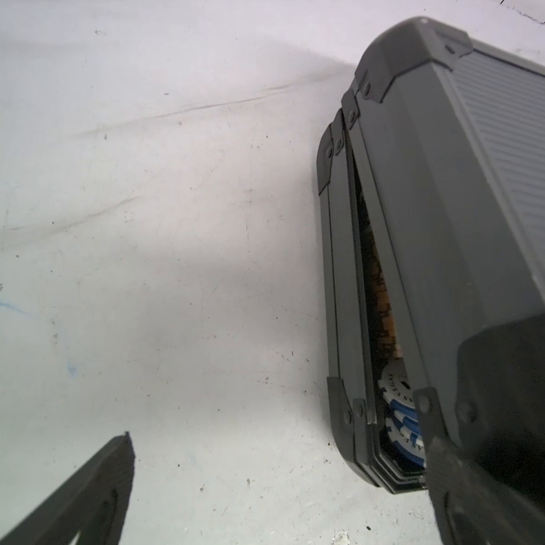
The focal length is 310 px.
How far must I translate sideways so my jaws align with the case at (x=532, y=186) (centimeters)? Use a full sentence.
Lining my fingers up with the case at (x=532, y=186) takes a sideways move of 11.0 cm right.
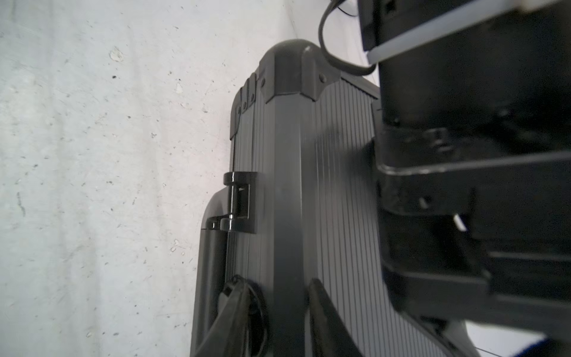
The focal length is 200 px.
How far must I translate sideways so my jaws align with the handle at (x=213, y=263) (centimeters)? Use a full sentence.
Lining my fingers up with the handle at (x=213, y=263) takes a sideways move of 5.0 cm left.
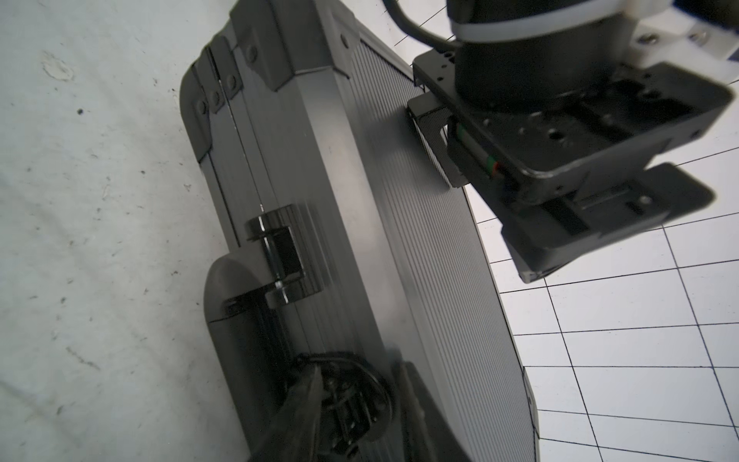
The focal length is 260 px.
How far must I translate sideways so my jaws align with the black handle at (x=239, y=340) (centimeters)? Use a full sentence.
Lining my fingers up with the black handle at (x=239, y=340) takes a sideways move of 5.8 cm left.
